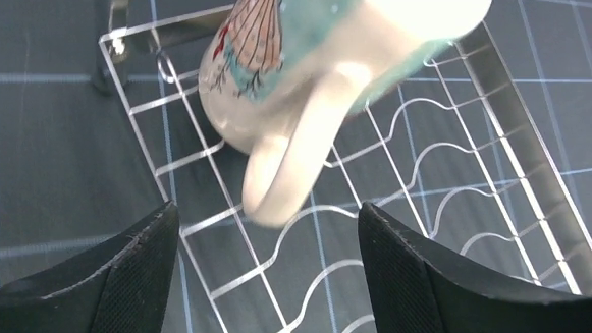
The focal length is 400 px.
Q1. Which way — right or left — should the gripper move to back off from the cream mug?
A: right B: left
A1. B

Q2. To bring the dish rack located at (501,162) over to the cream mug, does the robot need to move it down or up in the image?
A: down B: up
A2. B

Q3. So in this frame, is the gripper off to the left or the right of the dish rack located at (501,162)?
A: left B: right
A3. A

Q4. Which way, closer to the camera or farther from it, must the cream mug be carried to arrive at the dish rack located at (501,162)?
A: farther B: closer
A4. A

